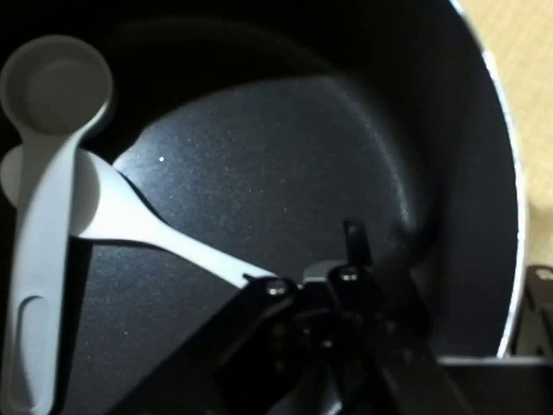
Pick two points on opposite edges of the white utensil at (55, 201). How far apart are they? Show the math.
Physical span ≈ 13.0 cm
Endpoints: (55, 35), (55, 375)
Apparent span = 375 - 35 = 340 px
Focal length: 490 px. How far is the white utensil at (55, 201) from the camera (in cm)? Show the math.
Depth = focal length · physical span / apparent span = 490 · 13.0 / 340 = 18.7 cm
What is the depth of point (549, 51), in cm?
23.0
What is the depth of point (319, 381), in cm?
18.2
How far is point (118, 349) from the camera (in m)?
0.188
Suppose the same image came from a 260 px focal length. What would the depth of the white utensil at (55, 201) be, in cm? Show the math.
Depth = focal length · physical span / apparent span = 260 · 13.0 / 340 = 9.9 cm
